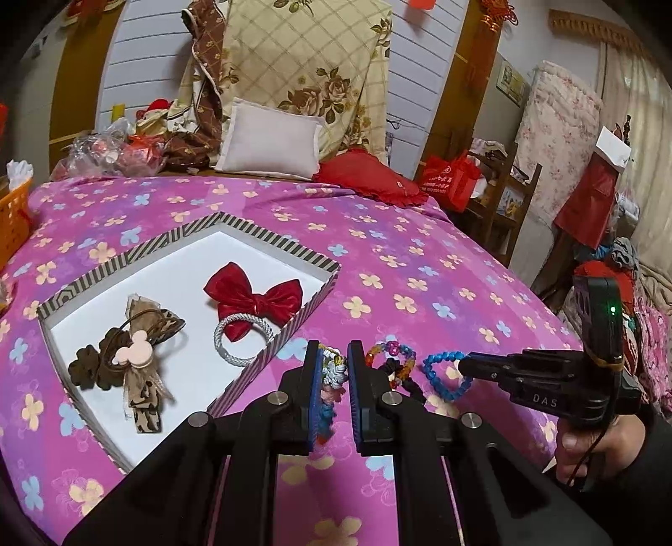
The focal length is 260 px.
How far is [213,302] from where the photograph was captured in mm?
278

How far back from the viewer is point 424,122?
3.998 feet

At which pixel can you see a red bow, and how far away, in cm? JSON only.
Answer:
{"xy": [260, 305], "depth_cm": 26.9}

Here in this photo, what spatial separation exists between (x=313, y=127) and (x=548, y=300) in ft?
6.461

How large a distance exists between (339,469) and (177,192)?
63.6cm

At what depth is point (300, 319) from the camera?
0.893 ft

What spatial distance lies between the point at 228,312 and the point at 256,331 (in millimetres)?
36

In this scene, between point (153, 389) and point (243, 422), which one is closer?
point (243, 422)

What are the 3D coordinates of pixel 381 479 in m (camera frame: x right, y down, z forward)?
(0.037, 0.162, 0.165)

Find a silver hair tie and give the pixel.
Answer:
[239, 339]

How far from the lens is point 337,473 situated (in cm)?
16.4

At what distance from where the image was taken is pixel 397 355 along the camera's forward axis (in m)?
0.290

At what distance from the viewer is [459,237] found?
30.25 inches

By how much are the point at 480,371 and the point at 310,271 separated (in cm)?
25.5

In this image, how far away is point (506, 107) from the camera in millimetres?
1262

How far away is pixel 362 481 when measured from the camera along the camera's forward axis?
16.1 centimetres

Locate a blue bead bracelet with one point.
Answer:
(444, 378)

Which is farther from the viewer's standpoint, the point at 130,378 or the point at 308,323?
the point at 308,323

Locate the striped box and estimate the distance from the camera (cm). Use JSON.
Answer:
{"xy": [273, 235], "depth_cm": 37.1}

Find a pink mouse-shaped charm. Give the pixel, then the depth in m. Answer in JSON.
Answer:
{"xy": [130, 357], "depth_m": 0.148}

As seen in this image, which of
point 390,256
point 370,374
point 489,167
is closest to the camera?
point 370,374

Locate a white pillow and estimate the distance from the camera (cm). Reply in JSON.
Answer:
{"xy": [268, 142], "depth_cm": 88.0}

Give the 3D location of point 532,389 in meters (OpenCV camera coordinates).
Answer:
(0.141, 0.077, 0.134)
